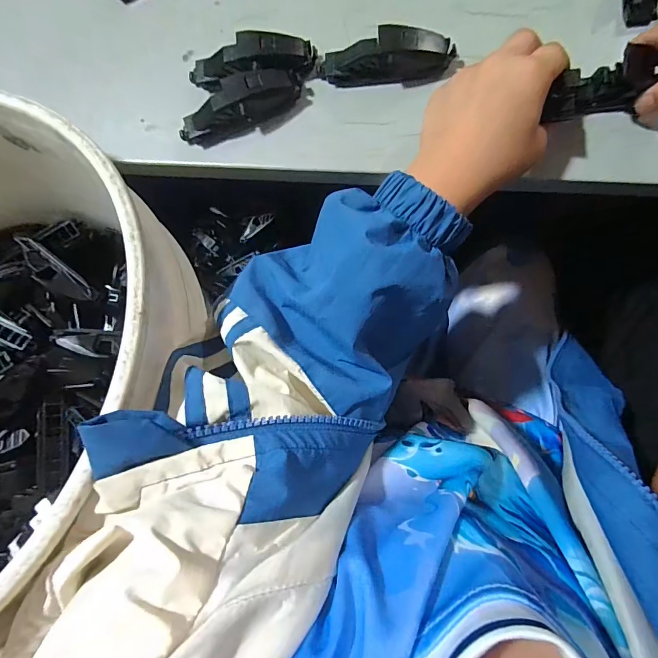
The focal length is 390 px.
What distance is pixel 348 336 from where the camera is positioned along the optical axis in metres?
0.183

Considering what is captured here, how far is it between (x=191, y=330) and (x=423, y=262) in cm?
12.8

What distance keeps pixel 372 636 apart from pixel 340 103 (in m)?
0.270

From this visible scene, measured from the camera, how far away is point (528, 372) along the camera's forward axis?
35.7cm

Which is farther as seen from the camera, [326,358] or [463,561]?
[326,358]

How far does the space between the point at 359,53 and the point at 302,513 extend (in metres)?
0.252

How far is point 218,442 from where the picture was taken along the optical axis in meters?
0.160

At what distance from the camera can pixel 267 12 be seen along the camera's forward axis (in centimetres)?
25.4

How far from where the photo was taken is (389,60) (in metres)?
0.235

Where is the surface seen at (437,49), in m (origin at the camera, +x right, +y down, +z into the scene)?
(0.064, -0.164, 0.231)

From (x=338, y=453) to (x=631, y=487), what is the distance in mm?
119

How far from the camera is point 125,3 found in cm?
27.2

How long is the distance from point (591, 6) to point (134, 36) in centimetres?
29.4

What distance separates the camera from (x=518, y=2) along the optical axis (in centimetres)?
24.1

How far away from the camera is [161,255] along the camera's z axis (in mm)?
222

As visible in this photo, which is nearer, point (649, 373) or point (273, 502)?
point (273, 502)

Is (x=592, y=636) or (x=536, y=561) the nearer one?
(x=592, y=636)

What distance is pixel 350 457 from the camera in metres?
0.187

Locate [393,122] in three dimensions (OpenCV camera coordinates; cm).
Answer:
(4.0, -12.8, 24.4)

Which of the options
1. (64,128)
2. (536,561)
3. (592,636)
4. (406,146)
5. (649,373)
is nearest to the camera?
(592,636)

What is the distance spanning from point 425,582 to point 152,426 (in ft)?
0.360

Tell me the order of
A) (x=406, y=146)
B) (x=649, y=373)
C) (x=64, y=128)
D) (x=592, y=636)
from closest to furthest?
(x=592, y=636) → (x=64, y=128) → (x=406, y=146) → (x=649, y=373)

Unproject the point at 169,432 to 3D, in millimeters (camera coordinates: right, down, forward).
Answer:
(-61, 39, 149)
